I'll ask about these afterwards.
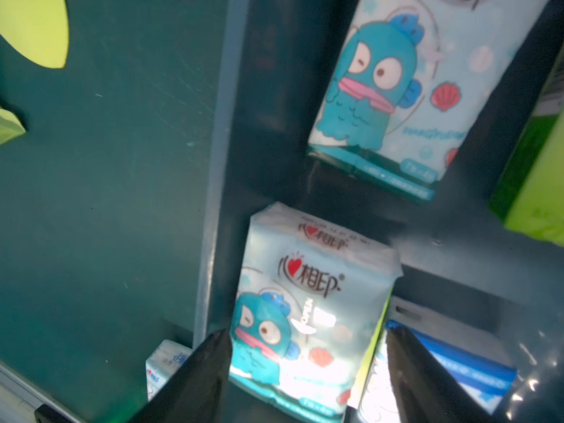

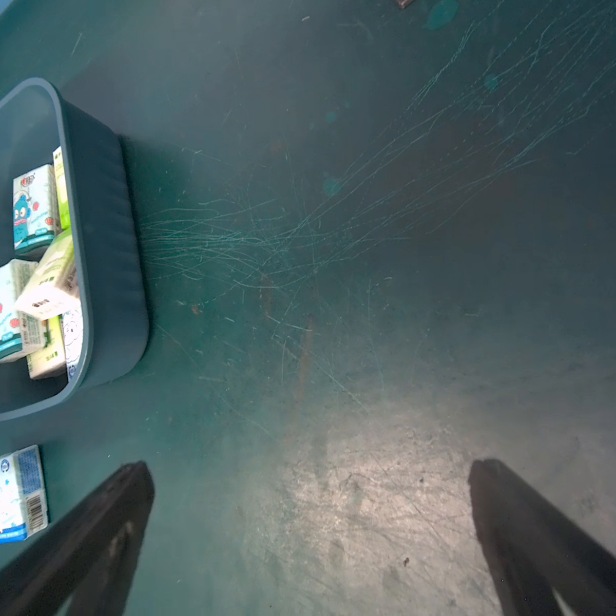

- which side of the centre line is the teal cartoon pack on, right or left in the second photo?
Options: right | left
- left
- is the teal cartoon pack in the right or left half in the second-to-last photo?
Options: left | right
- right
